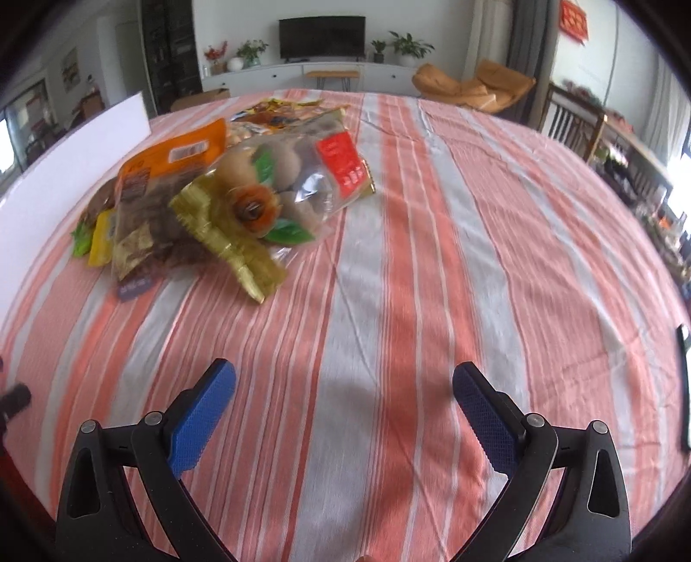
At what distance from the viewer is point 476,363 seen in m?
0.111

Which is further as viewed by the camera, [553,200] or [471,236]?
[553,200]

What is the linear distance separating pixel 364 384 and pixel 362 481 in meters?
0.042

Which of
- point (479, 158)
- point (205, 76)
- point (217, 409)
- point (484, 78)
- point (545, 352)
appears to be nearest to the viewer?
point (217, 409)

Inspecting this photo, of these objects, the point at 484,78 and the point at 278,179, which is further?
the point at 484,78

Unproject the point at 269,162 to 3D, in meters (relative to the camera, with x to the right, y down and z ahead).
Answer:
(-0.031, -0.051, 0.101)

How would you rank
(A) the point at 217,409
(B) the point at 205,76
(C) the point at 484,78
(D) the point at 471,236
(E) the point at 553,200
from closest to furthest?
(A) the point at 217,409
(D) the point at 471,236
(E) the point at 553,200
(C) the point at 484,78
(B) the point at 205,76

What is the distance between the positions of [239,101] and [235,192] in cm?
49.8

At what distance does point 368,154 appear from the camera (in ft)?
0.772

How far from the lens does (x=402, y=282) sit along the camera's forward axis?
0.140 meters

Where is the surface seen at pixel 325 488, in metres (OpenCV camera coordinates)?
(-0.007, 0.077, 0.080)

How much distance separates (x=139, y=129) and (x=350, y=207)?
45.4cm

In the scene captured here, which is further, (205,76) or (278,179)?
(205,76)

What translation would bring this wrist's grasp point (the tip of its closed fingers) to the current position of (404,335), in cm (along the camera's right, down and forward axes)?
(2.8, -1.3, -0.8)

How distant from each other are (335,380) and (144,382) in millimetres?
97

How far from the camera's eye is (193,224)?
0.101 meters

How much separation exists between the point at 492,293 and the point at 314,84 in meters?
2.747

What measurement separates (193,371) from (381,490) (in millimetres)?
97

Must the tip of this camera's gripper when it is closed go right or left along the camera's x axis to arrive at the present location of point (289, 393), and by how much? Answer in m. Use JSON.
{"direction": "left", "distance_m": 0.023}

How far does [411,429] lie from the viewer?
9.4cm

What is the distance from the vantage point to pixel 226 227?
0.106 meters

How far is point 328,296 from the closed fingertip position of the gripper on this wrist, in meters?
0.032

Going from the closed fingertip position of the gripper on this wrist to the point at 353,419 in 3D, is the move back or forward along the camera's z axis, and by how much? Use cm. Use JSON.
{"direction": "back", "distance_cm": 3.2}

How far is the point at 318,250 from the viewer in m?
0.153

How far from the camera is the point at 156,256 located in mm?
125

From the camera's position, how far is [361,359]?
0.373 ft

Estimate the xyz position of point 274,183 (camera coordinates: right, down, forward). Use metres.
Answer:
(-0.028, -0.042, 0.102)
